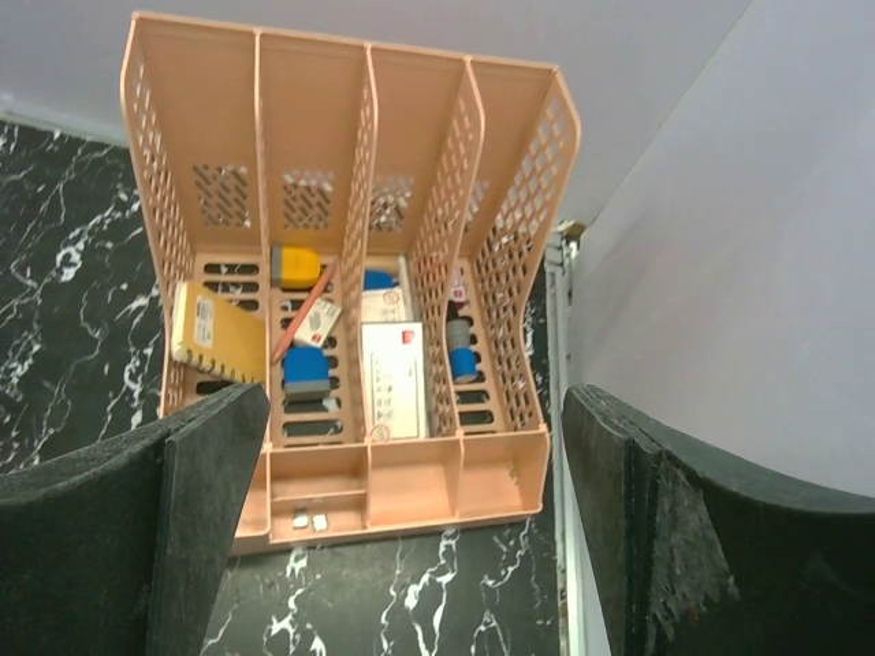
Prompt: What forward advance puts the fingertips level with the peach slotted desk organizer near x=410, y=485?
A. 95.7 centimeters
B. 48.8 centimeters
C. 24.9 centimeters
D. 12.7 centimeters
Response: D

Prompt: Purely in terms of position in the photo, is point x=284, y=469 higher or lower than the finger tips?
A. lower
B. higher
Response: A

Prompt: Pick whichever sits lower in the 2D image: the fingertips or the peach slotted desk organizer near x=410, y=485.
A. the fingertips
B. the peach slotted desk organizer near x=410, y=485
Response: B

